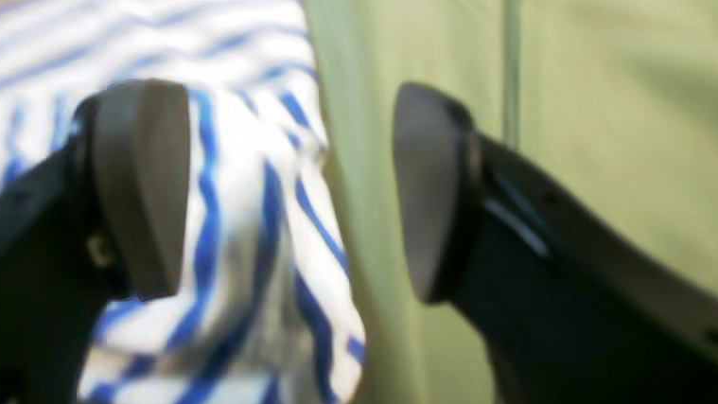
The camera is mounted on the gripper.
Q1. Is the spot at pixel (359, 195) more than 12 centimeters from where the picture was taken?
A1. yes

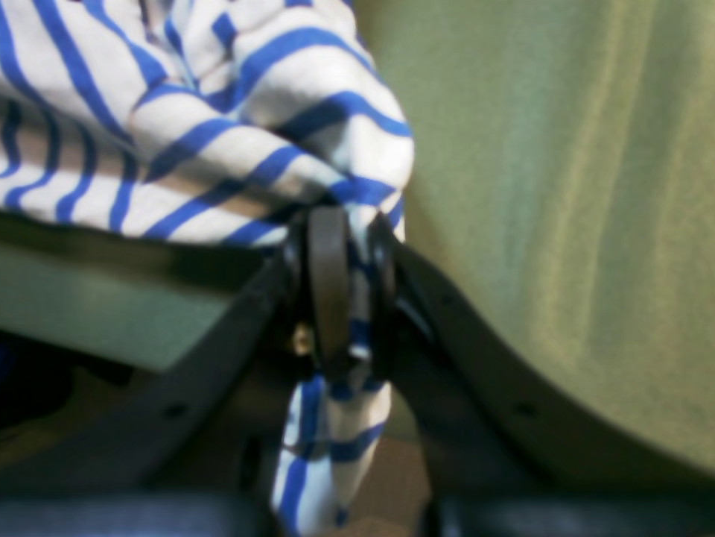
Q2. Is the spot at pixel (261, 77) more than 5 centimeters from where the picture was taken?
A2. yes

